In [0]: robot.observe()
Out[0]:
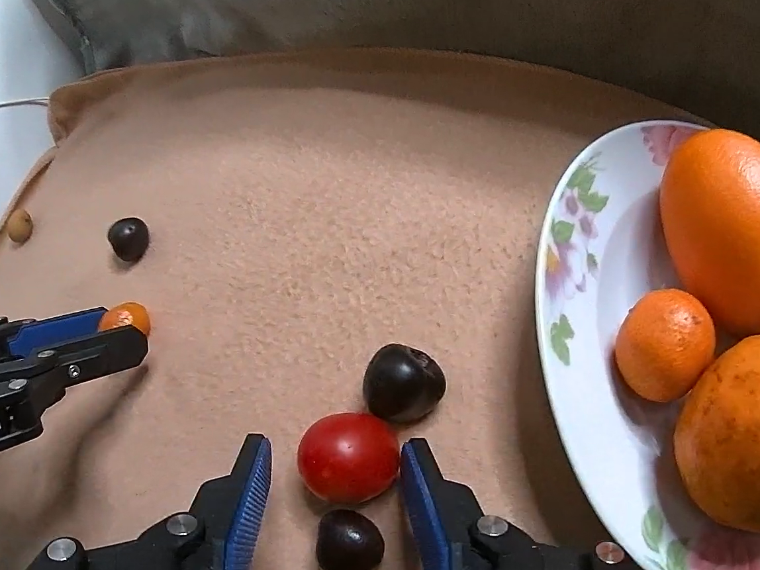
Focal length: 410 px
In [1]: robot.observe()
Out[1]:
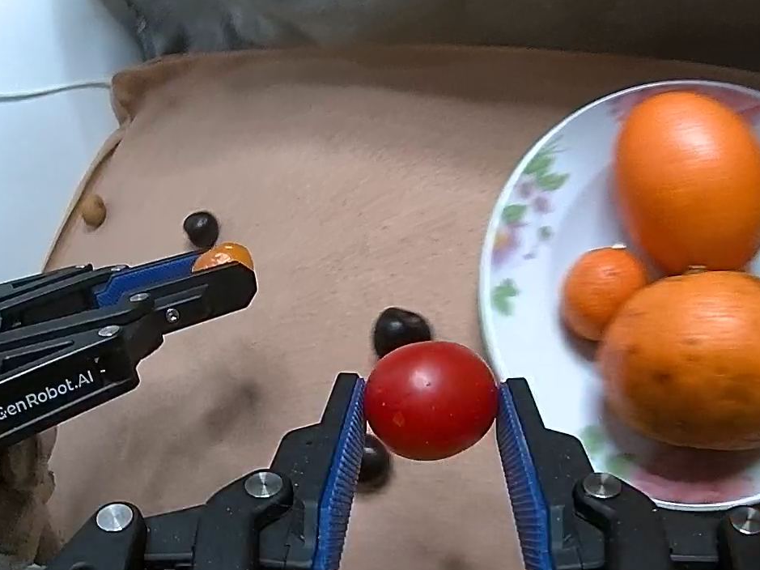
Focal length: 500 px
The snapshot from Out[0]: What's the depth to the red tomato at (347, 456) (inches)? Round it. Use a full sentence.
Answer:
The red tomato at (347, 456) is at a depth of 5 inches.
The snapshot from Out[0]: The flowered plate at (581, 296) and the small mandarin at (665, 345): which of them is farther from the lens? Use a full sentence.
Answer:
Of the flowered plate at (581, 296) and the small mandarin at (665, 345), the one with the larger depth is the flowered plate.
